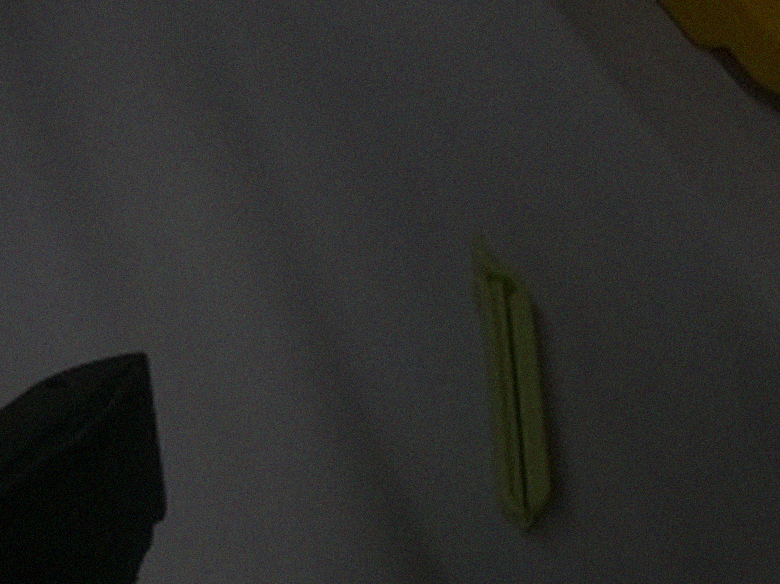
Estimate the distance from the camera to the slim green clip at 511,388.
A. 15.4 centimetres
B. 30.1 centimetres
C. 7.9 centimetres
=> A
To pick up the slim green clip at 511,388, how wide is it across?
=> 1.2 centimetres
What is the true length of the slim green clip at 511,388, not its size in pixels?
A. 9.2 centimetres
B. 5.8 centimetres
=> B
